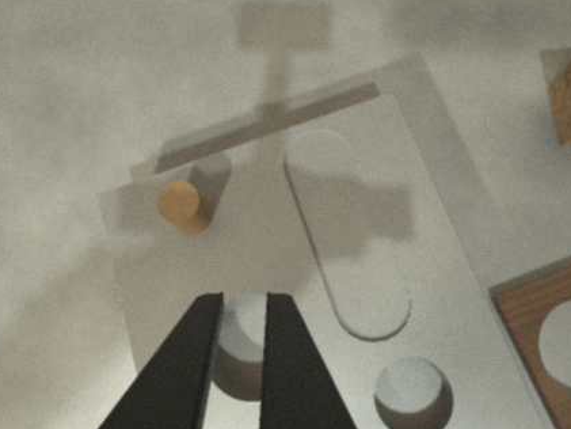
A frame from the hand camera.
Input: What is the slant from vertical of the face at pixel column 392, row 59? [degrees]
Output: 90
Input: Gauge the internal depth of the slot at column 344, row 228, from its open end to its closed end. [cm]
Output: 0.3
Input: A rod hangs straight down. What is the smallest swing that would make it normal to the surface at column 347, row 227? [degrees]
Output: 0
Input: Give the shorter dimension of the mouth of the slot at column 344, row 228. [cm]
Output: 3.6
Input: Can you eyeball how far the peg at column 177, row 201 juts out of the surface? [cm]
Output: 2.6
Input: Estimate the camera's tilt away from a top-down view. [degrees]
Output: 15
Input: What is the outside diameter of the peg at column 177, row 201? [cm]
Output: 1.9
